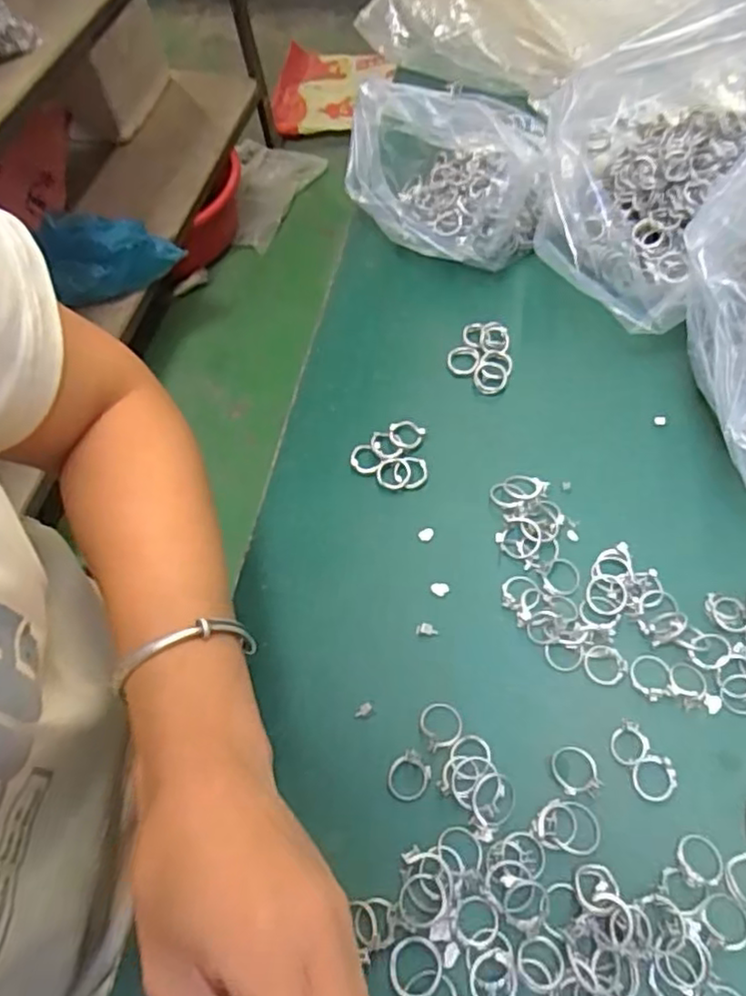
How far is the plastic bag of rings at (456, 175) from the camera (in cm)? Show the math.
Opposite edges: (346, 163), (539, 192)
Real size: about 14.4 cm
Apparent size = sqrt((539 - 346)^2 + (192 - 163)^2) = 195 px
Focal length: about 660 px
Distance from the camera = focal length * real size / apparent size = 660 * 14.4 / 195 = 48.7 cm
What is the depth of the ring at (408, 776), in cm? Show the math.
Opposite edges: (410, 749), (410, 802)
Real size: about 2.5 cm
Apparent size = 802 - 749 = 53 px
Distance from the camera = focal length * real size / apparent size = 660 * 2.5 / 53 = 31.1 cm
